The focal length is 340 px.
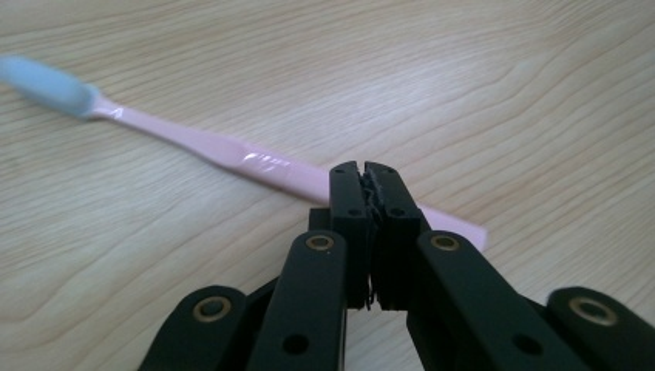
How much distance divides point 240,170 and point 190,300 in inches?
2.94

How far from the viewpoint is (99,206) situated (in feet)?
0.391

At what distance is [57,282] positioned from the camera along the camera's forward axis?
11.3cm

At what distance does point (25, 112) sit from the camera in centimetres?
12.0

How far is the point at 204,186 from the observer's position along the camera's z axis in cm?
12.6

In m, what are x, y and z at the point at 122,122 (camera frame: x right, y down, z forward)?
(-0.077, -0.024, 0.125)

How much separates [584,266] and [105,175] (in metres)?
0.201

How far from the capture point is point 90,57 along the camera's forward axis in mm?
126

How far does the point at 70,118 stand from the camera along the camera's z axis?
122 millimetres

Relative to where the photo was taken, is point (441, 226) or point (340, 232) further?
point (441, 226)

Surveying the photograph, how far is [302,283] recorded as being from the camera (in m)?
0.062

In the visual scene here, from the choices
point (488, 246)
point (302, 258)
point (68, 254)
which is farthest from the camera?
point (488, 246)

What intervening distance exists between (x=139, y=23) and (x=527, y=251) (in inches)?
7.32

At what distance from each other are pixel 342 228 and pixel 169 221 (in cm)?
7.5

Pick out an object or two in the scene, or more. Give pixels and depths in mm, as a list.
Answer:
- pink toothbrush [232,152]: 130 mm

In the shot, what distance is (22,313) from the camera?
0.110 m

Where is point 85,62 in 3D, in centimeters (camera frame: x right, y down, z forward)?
(-9.2, -4.7, 12.6)

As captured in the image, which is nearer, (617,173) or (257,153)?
(257,153)
